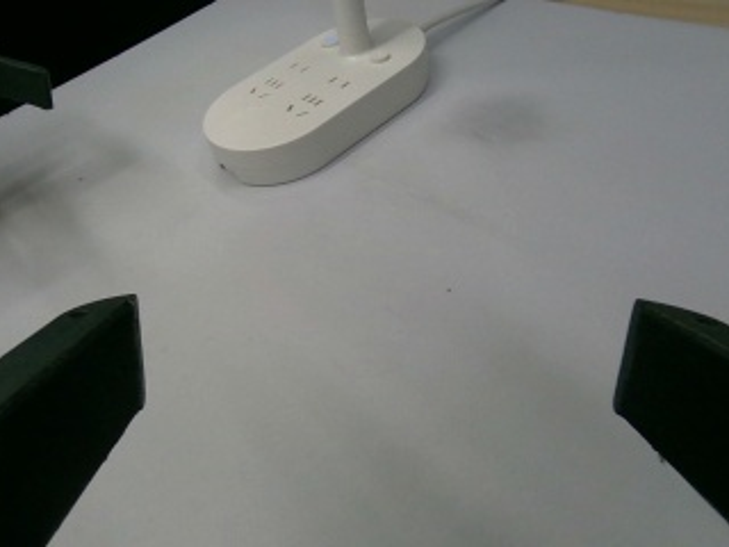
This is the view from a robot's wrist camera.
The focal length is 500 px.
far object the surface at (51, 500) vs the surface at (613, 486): the surface at (613, 486)
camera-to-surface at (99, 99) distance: 457 millimetres
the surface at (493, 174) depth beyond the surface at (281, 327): 47 millimetres
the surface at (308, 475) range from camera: 199 millimetres
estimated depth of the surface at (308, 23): 478 millimetres
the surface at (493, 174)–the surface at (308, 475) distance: 196 millimetres
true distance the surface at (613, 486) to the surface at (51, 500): 181 millimetres
